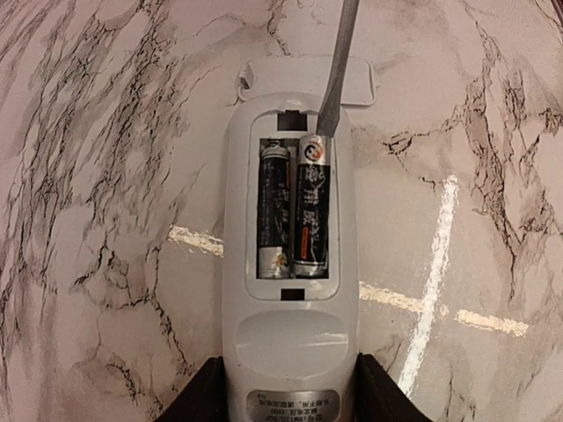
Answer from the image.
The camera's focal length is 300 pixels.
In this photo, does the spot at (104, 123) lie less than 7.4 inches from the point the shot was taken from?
Yes
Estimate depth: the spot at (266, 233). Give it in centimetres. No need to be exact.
About 9 centimetres
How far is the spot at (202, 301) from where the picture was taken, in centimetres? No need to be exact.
About 11 centimetres
